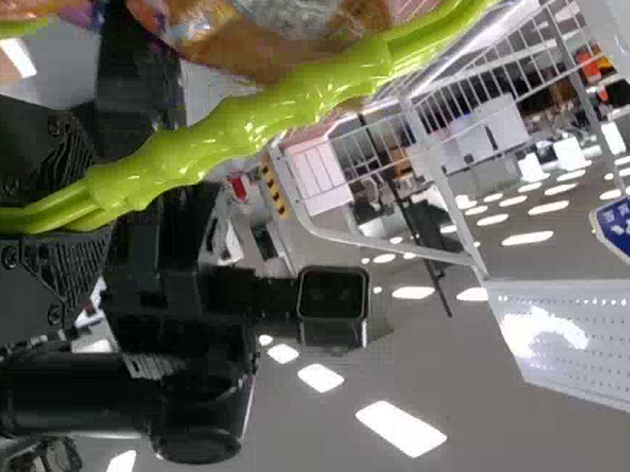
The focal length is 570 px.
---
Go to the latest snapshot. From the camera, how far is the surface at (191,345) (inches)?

13.1 in

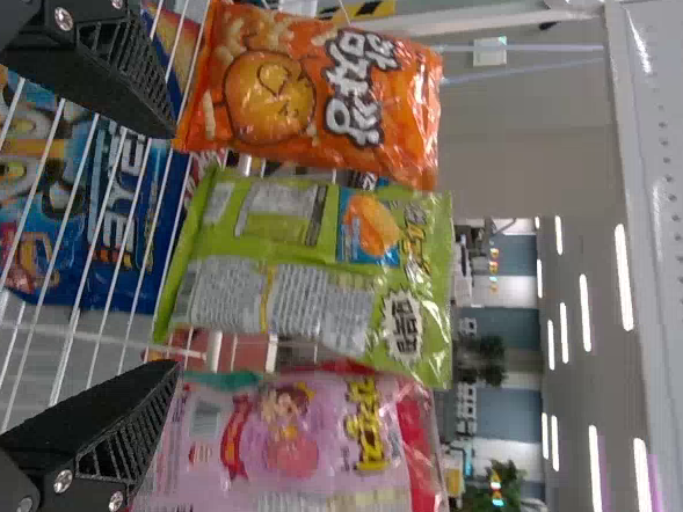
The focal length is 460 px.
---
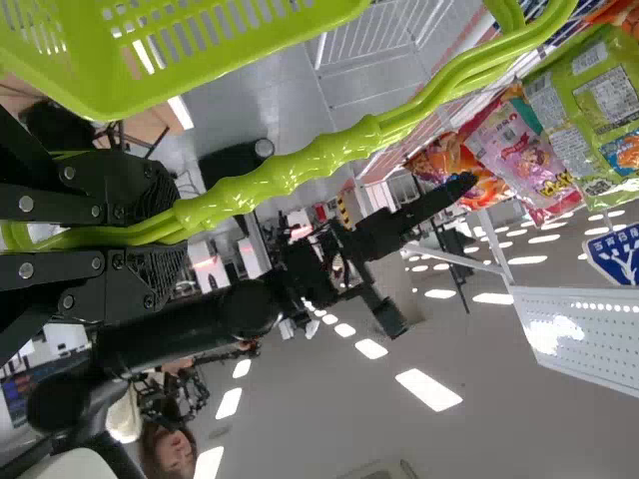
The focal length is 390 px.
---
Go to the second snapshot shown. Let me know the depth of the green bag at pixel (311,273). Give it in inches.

13.0 in

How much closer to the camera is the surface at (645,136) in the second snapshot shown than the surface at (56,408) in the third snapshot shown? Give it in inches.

6.1 in

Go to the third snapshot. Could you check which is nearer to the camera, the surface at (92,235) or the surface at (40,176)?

The surface at (40,176)

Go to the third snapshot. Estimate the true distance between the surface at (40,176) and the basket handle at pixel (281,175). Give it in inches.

3.4 in

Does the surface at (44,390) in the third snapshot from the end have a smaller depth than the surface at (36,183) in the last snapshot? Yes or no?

No

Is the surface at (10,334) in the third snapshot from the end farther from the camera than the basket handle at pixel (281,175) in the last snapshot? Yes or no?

No

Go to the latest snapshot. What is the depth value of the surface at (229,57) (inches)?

12.8 in

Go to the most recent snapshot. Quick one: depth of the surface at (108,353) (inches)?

20.2 in

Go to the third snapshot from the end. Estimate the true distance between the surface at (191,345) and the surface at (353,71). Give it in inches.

9.1 in

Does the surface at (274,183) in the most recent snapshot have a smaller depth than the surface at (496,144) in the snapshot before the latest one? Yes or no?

Yes

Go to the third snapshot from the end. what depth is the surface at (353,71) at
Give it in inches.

5.8 in

